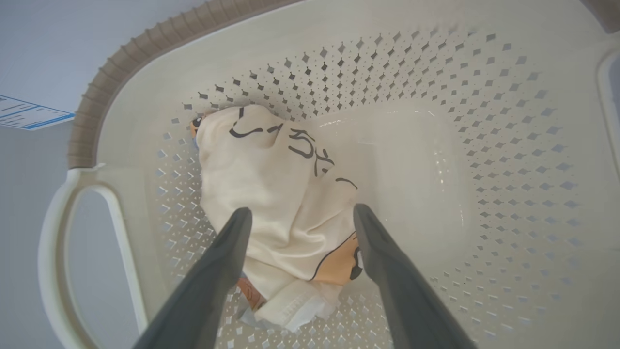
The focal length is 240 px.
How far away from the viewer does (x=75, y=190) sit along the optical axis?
0.129 meters

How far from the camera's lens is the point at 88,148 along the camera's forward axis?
141mm

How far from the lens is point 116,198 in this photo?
151mm

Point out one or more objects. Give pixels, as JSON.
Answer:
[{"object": "cream garment", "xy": [271, 194]}, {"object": "blue label", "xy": [29, 114]}]

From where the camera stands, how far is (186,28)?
0.496ft

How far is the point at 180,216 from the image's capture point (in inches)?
7.71
